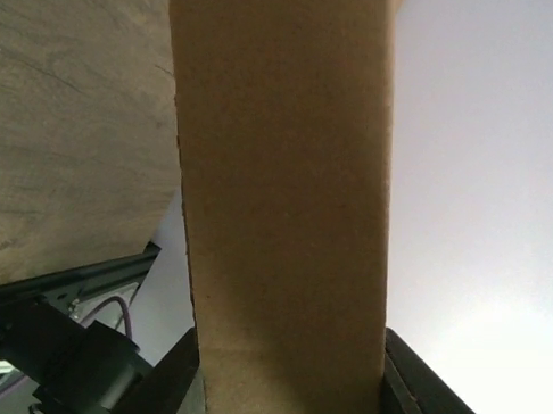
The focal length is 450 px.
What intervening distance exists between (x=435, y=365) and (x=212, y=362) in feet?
2.318

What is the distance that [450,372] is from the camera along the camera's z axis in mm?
691

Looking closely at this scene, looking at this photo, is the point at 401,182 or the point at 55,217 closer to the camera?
the point at 55,217

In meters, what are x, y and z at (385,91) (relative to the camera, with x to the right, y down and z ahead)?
(0.016, -0.017, 0.063)

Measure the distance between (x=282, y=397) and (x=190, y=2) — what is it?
0.211 ft

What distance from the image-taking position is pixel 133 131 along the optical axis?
1.584 feet

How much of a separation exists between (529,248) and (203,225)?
72.5cm

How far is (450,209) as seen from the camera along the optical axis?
689 millimetres

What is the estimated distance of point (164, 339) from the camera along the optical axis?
771 mm

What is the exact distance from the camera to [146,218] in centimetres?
64.5

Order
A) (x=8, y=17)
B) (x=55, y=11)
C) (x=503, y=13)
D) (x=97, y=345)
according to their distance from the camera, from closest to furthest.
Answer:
(x=8, y=17), (x=55, y=11), (x=97, y=345), (x=503, y=13)

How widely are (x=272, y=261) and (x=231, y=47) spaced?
3.3 centimetres

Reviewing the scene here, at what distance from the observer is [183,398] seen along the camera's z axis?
70 millimetres

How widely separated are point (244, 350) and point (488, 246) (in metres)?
0.693

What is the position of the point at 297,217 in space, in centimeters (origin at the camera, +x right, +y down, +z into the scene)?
(0.3, 0.2, 6.8)

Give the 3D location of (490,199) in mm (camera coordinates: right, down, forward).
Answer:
(333, -11, 680)

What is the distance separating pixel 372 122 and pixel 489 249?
698 mm

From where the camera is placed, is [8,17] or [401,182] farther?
[401,182]

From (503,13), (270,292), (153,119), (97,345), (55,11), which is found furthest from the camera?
(503,13)

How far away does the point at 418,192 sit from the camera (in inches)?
27.41

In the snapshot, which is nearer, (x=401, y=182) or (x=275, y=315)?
(x=275, y=315)

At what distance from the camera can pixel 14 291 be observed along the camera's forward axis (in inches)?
17.06

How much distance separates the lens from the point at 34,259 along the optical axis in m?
0.446
